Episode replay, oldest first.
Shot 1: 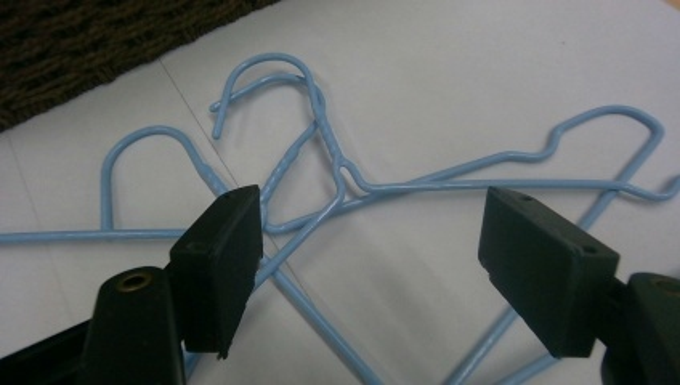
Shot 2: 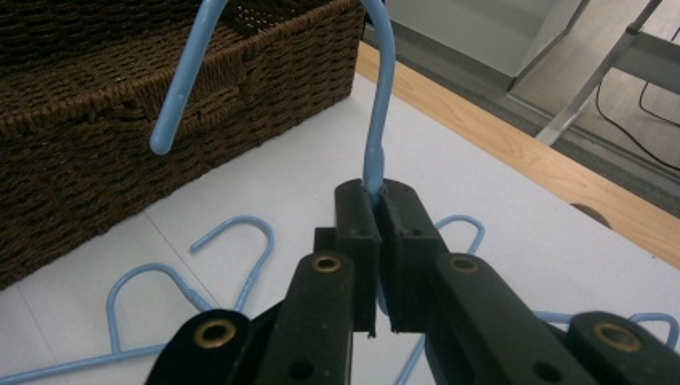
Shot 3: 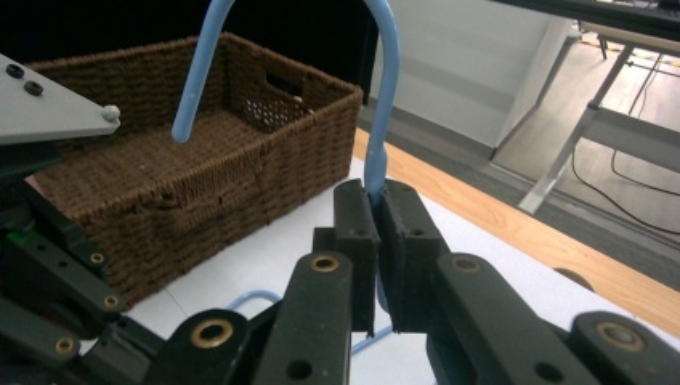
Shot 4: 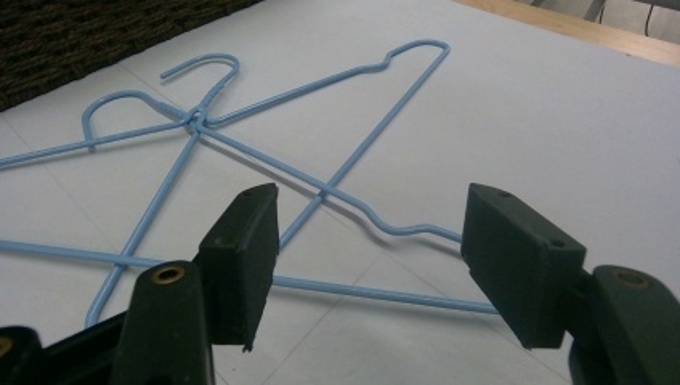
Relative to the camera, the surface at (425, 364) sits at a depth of 147 mm.
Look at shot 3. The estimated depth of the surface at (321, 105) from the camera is 437 mm.
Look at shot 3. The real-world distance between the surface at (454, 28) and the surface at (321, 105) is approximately 1357 mm.
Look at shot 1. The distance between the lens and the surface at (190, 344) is 71 mm.
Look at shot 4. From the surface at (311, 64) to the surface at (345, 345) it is 230 mm.
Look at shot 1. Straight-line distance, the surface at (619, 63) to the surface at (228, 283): 257 mm.
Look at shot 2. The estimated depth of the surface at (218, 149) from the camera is 311 mm.
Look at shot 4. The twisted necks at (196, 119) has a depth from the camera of 249 mm.
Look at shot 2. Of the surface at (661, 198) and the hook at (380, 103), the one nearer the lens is the hook at (380, 103).
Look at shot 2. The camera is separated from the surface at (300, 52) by 305 mm.
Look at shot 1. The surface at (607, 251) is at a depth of 69 mm.
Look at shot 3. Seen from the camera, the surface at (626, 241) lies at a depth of 1397 mm.
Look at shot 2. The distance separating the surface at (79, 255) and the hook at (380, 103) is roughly 258 mm.
